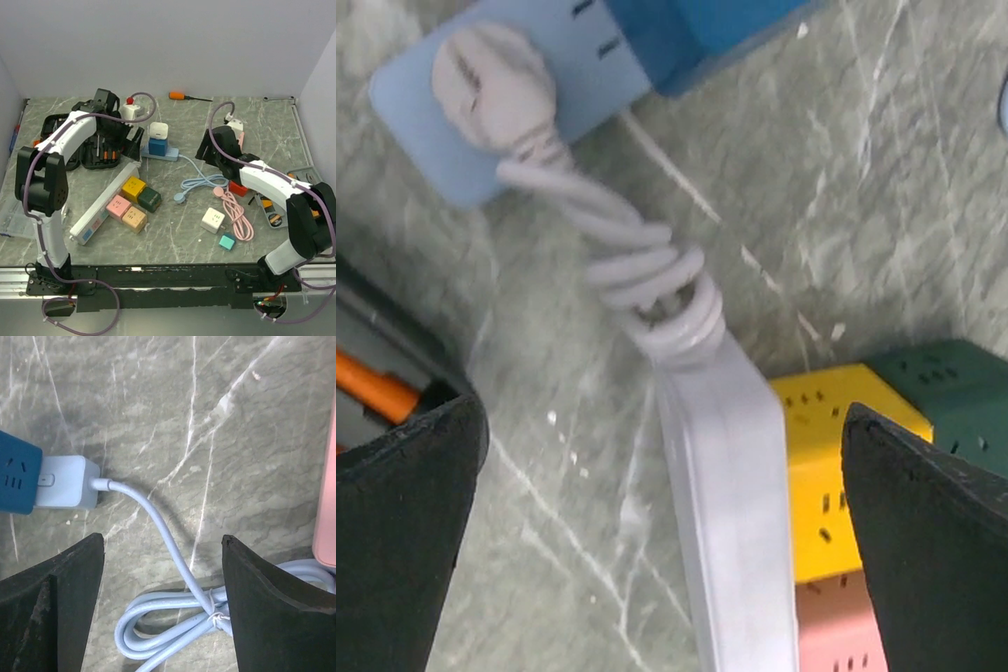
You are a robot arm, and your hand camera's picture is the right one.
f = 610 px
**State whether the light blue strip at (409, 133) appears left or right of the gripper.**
left

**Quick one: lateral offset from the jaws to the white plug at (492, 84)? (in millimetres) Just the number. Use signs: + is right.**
-45

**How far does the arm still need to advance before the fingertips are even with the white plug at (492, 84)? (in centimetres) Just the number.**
6.9

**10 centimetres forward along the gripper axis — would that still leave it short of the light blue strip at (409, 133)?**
No

